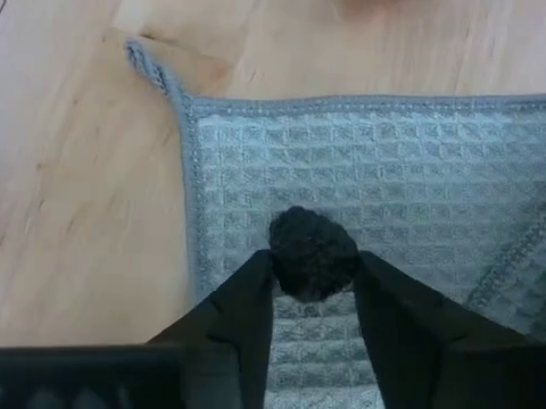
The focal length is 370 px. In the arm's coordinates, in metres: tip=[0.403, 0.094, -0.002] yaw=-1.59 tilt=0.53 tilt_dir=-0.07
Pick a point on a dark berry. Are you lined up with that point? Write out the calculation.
Dark berry: pixel (312, 252)
Spot straight below the gripper: (323, 264)
Gap right in the picture ≈ -0.005 m
Gap up in the picture ≈ 0.003 m
Picture right, in the arm's axes = (cos(yaw), sin(yaw)) = (cos(-1.59), sin(-1.59)) = (-0.019, -1.000)
Picture up, in the arm's axes = (-sin(yaw), cos(yaw)) = (1.000, -0.019)
Move = gap right · picture right + gap up · picture up = -0.005 · (-0.019, -1.000) + 0.003 · (1.000, -0.019) = (0.003, 0.005) m
Goal = tip + move = (0.403, 0.094) + (0.003, 0.005) = (0.406, 0.099) m
Length of the move = √(0.003² + 0.005²) = 0.006 m
Lined up (within 0.02 m)? 0.006 < 0.02, so yes
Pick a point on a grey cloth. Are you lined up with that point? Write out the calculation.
Grey cloth: pixel (438, 183)
Spot straight below the gripper: (323, 264)
Gap right in the picture ≈ 0.037 m
Gap up in the picture ≈ 0.025 m
Picture right, in the arm's axes = (cos(yaw), sin(yaw)) = (cos(-1.59), sin(-1.59)) = (-0.019, -1.000)
Picture up, in the arm's axes = (-sin(yaw), cos(yaw)) = (1.000, -0.019)
Move = gap right · picture right + gap up · picture up = 0.037 · (-0.019, -1.000) + 0.025 · (1.000, -0.019) = (0.024, -0.037) m
Goal = tip + move = (0.403, 0.094) + (0.024, -0.037) = (0.427, 0.057) m
Length of the move = √(0.024² + (-0.037)²) = 0.044 m
Lined up (within 0.02 m)? 0.044 ≥ 0.02, so no
